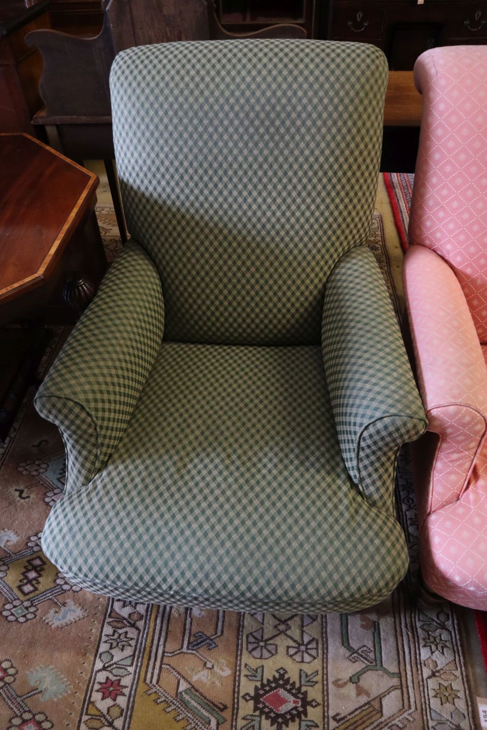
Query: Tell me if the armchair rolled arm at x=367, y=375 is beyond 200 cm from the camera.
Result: No
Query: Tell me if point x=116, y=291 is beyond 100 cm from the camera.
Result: Yes
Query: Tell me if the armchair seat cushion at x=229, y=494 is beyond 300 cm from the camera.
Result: No
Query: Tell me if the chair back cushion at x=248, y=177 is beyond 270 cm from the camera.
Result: No
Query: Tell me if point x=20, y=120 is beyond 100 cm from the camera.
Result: Yes
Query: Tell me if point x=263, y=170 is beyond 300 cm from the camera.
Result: No
